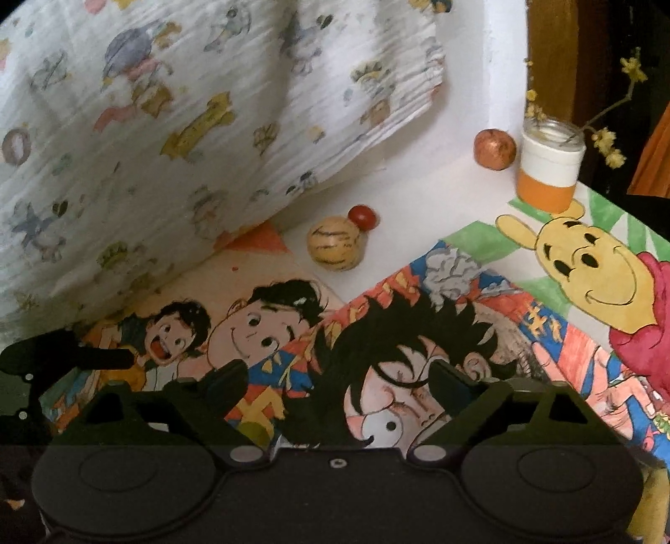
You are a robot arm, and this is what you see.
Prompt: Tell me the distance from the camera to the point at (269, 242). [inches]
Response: 13.6 inches.

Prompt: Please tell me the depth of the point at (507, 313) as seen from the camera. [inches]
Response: 9.6 inches.

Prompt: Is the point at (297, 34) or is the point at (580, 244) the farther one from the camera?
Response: The point at (580, 244).

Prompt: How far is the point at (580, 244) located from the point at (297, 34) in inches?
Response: 15.0 inches.

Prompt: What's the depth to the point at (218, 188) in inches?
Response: 10.6 inches.

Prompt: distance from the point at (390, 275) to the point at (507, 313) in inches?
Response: 4.6 inches.

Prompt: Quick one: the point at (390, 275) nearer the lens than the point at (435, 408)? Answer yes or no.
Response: No.

